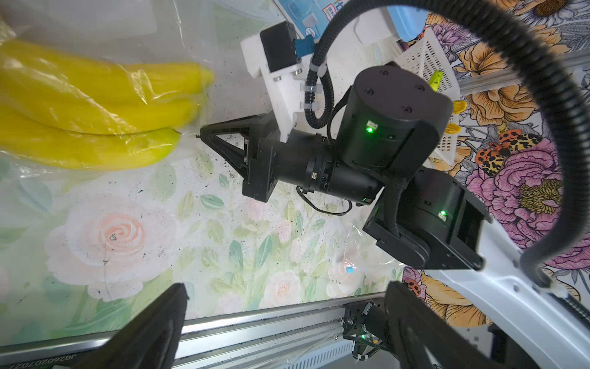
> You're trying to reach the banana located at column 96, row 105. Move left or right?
Left, no doubt.
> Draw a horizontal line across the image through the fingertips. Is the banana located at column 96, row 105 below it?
No.
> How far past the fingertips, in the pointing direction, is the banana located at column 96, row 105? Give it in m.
Close to 0.130 m.
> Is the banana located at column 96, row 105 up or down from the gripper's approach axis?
It's up in the gripper's frame.
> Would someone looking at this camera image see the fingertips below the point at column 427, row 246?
Yes.
